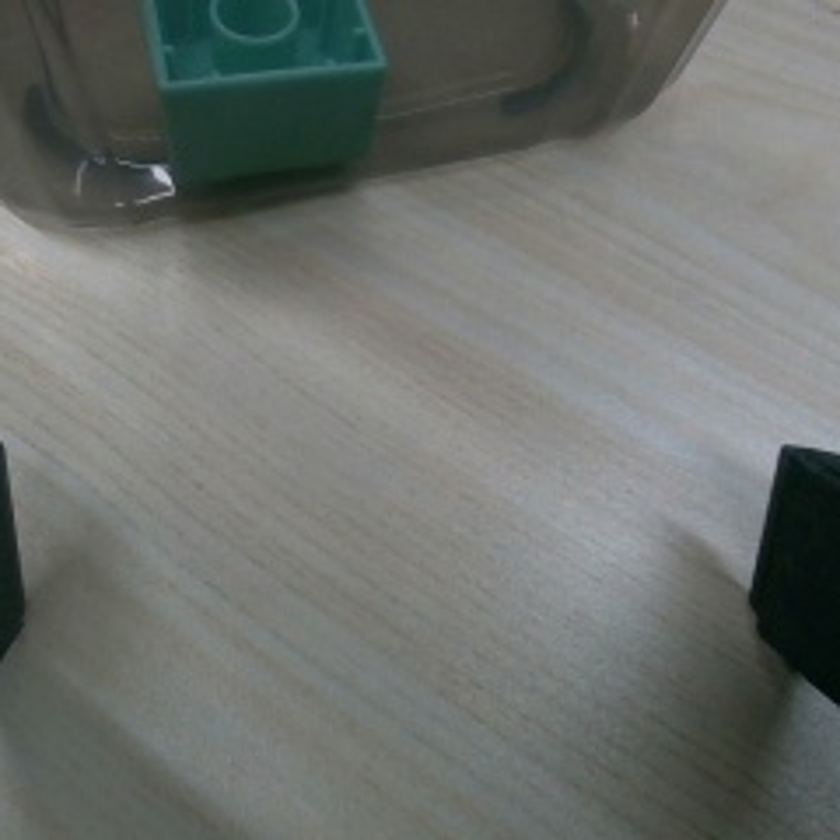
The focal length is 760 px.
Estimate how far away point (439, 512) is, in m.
0.102
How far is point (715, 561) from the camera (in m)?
0.099
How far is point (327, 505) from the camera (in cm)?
10.3
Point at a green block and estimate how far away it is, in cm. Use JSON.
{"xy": [271, 64], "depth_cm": 10.8}
